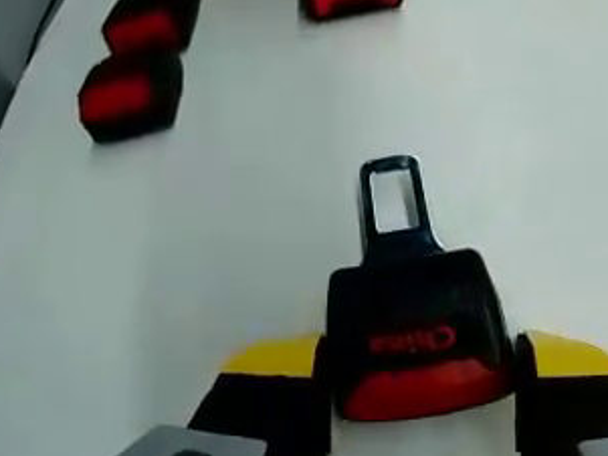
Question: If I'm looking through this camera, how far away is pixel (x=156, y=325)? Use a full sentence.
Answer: From where the picture was taken, pixel (x=156, y=325) is about 15.4 centimetres away.

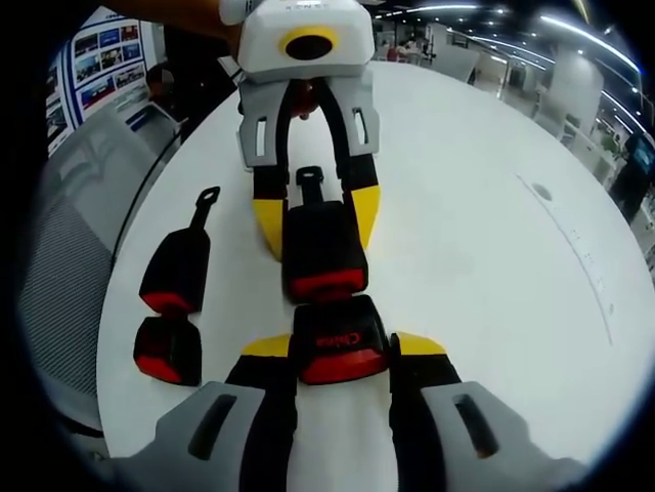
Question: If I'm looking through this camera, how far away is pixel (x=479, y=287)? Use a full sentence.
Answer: From where the picture was taken, pixel (x=479, y=287) is about 13.8 centimetres away.

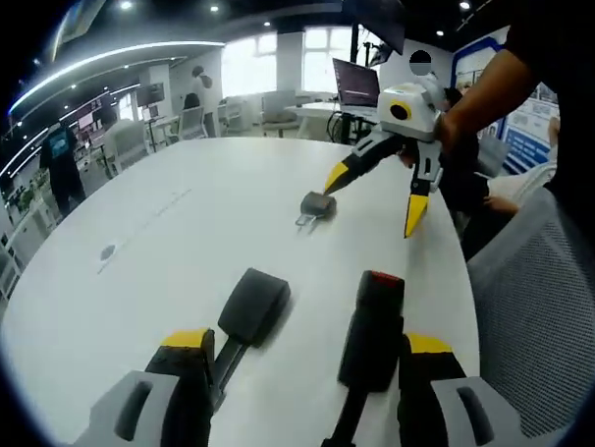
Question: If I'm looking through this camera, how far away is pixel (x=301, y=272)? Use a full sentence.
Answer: From where the picture was taken, pixel (x=301, y=272) is about 25.3 centimetres away.

